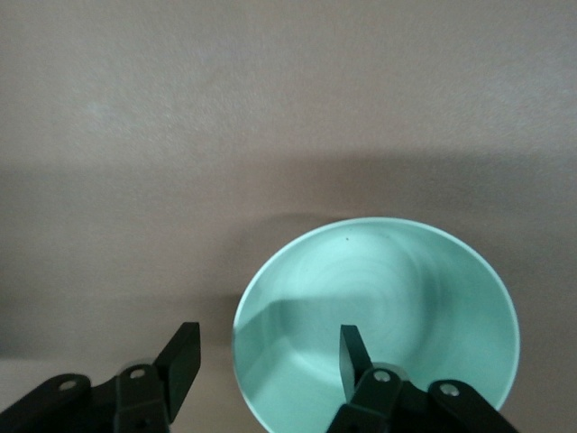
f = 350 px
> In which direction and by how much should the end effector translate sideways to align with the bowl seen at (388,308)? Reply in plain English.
Approximately 2.5 inches to the right.
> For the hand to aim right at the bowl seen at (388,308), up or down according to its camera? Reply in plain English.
Direction: up.
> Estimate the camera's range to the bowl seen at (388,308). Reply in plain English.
That's 7.4 inches.
